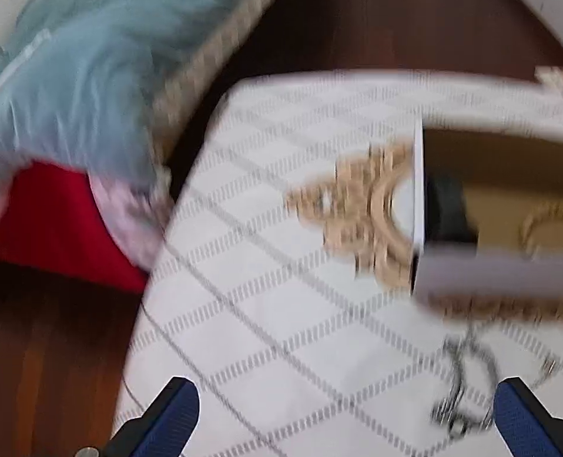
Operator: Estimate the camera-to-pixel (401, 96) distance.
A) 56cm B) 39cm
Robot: B)
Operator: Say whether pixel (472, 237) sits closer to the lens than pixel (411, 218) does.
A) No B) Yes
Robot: B)
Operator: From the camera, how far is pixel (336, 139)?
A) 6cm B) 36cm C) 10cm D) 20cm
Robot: B)
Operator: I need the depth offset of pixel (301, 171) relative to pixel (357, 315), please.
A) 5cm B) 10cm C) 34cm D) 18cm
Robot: B)
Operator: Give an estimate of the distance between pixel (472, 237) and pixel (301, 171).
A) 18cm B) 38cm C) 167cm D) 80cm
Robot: A)
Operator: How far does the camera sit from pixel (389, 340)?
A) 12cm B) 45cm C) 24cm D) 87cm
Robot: C)
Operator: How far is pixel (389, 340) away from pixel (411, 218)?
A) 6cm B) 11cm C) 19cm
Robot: B)
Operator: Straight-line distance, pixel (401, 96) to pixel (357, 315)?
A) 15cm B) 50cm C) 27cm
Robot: C)
